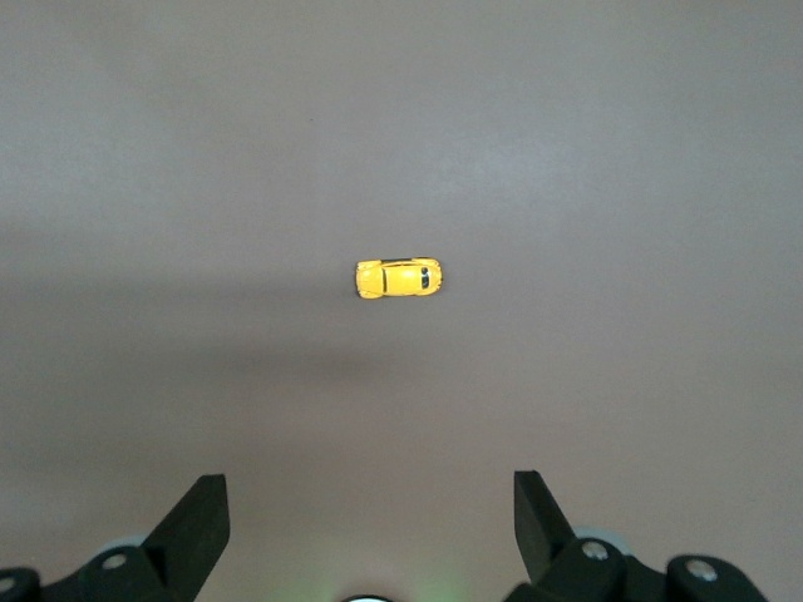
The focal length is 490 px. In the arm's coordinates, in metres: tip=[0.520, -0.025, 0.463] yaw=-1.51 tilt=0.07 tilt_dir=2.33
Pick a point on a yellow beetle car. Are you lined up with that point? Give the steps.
Yellow beetle car: pixel (417, 276)
Going straight down, the gripper lands at: (411, 294)
Error right in the picture ≈ 0.007 m
Error up in the picture ≈ 0.023 m
Picture right, in the arm's axes = (cos(yaw), sin(yaw)) = (cos(-1.51), sin(-1.51)) = (0.061, -0.998)
Picture up, in the arm's axes = (-sin(yaw), cos(yaw)) = (0.998, 0.061)
Move = error right × picture right + error up × picture up = 0.007 × (0.061, -0.998) + 0.023 × (0.998, 0.061) = (0.023, -0.006) m
Target = tip + move = (0.520, -0.025) + (0.023, -0.006) = (0.543, -0.031) m
Length of the move = √(0.023² + (-0.006)²) = 0.024 m
Lined up (within 0.02 m)? 0.024 ≥ 0.02, so no
